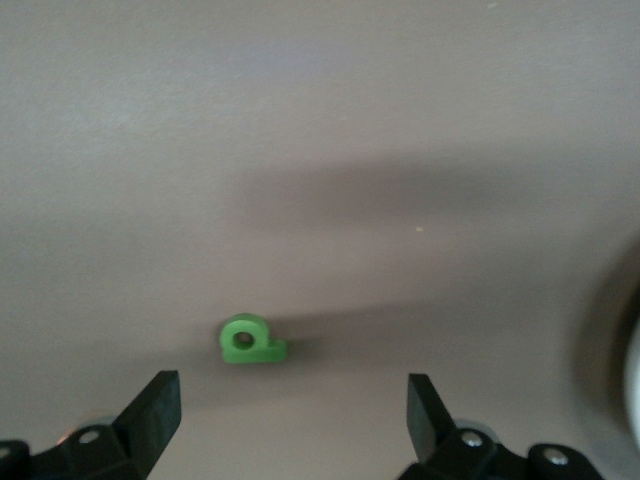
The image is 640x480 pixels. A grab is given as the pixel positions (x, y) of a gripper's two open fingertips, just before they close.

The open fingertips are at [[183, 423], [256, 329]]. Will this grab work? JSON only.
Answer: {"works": false, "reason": "finger_hits_object"}

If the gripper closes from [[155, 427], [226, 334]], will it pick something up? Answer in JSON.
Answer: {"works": false, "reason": "finger_hits_object"}

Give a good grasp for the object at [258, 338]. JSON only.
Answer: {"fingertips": [[251, 294], [257, 375]]}

